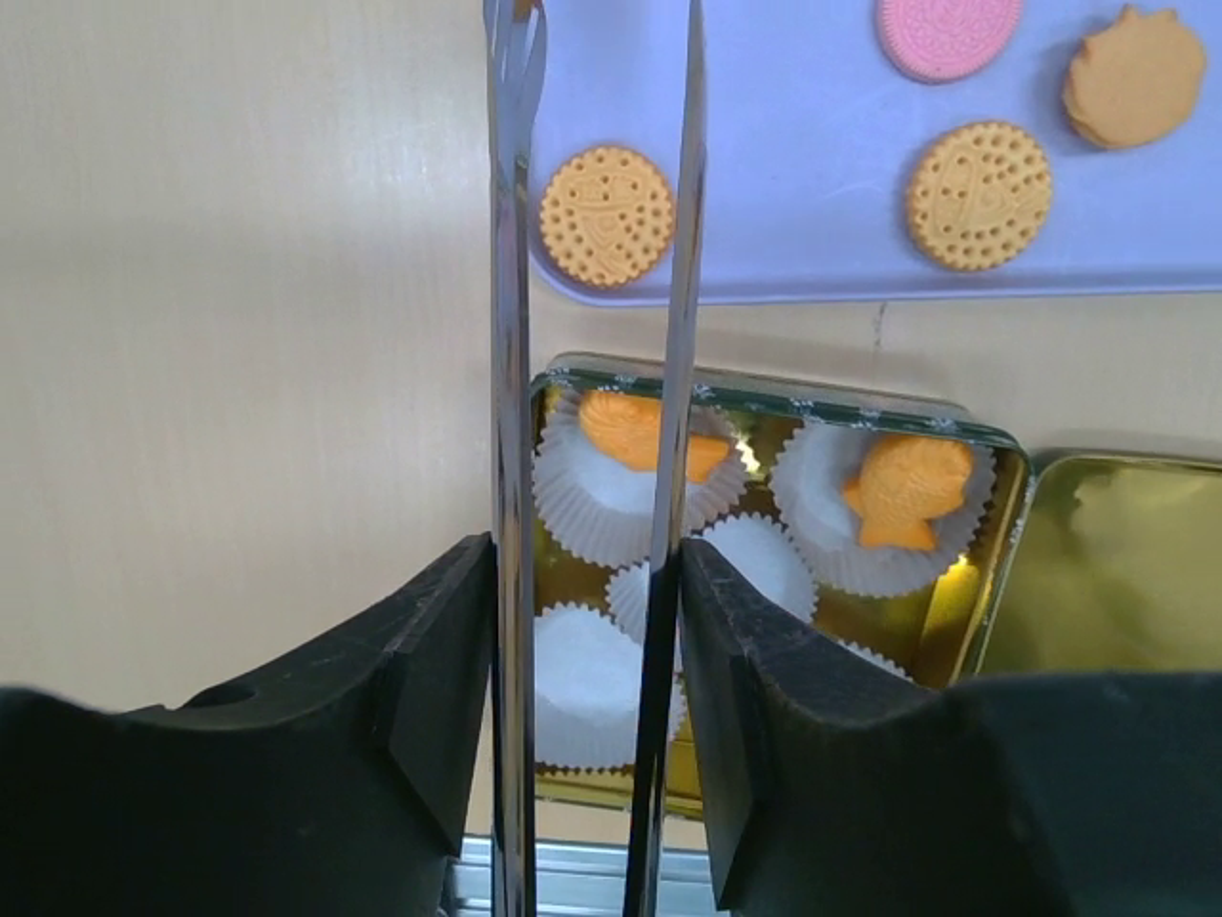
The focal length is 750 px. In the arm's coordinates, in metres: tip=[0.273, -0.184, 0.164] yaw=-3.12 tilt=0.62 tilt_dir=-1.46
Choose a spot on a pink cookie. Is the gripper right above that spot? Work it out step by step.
Pink cookie: pixel (946, 29)
Going straight down, the gripper lands at: (621, 426)
Offset right in the picture ≈ 0.105 m
Offset up in the picture ≈ 0.127 m
Picture right, in the arm's axes = (cos(yaw), sin(yaw)) = (cos(-3.12), sin(-3.12)) = (-1.000, -0.022)
Picture up, in the arm's axes = (-sin(yaw), cos(yaw)) = (0.022, -1.000)
Move = offset right · picture right + offset up · picture up = 0.105 · (-1.000, -0.022) + 0.127 · (0.022, -1.000) = (-0.102, -0.129) m
Target = tip + move = (0.273, -0.184) + (-0.102, -0.129) = (0.171, -0.313) m
Length of the move = √((-0.102)² + (-0.129)²) = 0.164 m
Lined up (within 0.02 m)? 0.164 ≥ 0.02, so no
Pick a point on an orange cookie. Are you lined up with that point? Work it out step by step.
Orange cookie: pixel (608, 214)
Going straight down, the gripper lands at: (621, 426)
Offset right in the picture ≈ -0.005 m
Offset up in the picture ≈ 0.071 m
Picture right, in the arm's axes = (cos(yaw), sin(yaw)) = (cos(-3.12), sin(-3.12)) = (-1.000, -0.022)
Picture up, in the arm's axes = (-sin(yaw), cos(yaw)) = (0.022, -1.000)
Move = offset right · picture right + offset up · picture up = -0.005 · (-1.000, -0.022) + 0.071 · (0.022, -1.000) = (0.007, -0.071) m
Target = tip + move = (0.273, -0.184) + (0.007, -0.071) = (0.280, -0.255) m
Length of the move = √(0.007² + (-0.071)²) = 0.071 m
Lined up (within 0.02 m)? 0.071 ≥ 0.02, so no
